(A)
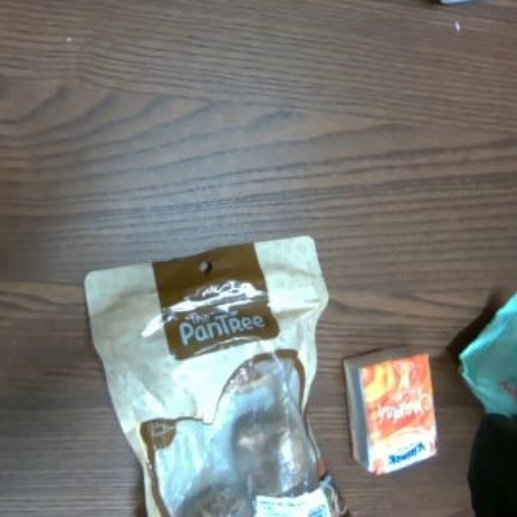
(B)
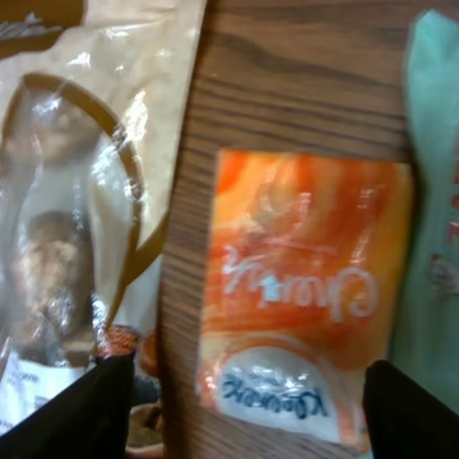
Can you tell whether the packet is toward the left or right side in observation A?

right

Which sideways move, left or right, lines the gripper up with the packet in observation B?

right

